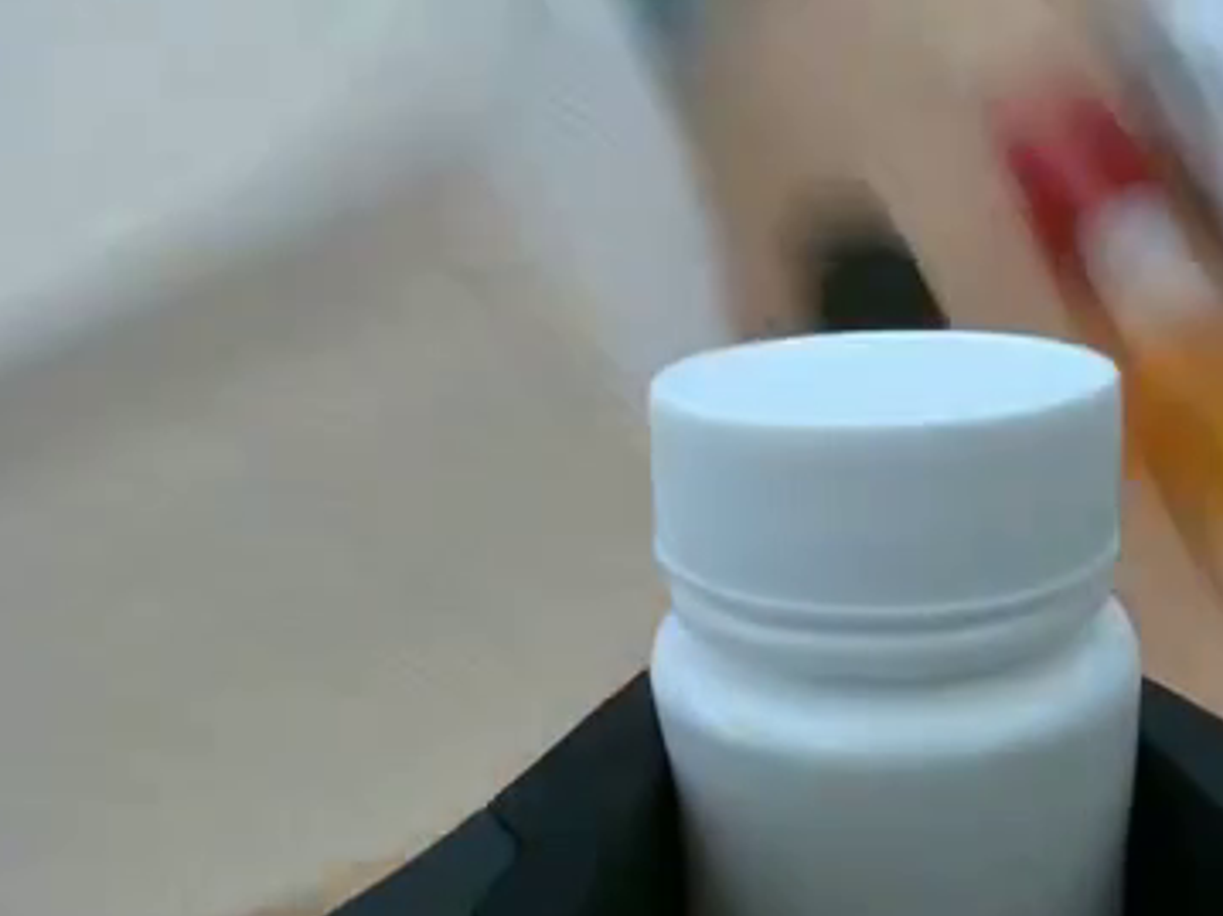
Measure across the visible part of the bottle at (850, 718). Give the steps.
True span: about 3.6 cm
Edges: (659, 718), (1136, 718)
Span in pixels = 1136 - 659 = 477 px
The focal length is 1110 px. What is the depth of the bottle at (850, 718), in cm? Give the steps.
Distance = focal length * true span / span in pixels = 1110 * 3.6 / 477 = 8.4 cm
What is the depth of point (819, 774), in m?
0.08
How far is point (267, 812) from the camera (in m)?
0.25
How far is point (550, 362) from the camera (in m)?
0.16
